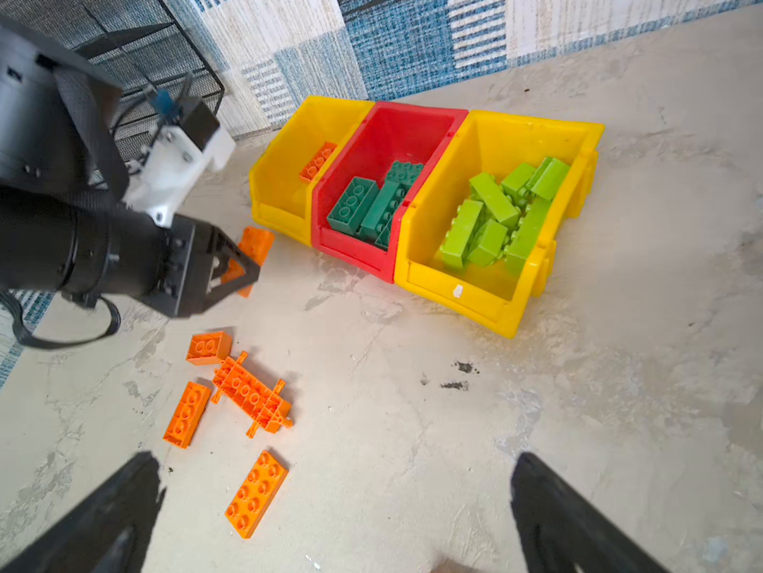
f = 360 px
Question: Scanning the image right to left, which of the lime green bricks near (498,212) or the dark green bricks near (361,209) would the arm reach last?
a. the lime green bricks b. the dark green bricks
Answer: b. the dark green bricks

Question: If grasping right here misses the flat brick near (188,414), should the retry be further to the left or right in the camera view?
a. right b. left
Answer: b. left

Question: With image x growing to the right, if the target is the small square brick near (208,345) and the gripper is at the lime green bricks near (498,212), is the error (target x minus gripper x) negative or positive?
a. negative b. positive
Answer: a. negative

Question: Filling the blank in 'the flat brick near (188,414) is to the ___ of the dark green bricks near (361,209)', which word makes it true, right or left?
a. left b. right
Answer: a. left

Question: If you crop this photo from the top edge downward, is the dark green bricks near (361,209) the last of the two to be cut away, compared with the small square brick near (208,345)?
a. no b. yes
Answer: a. no

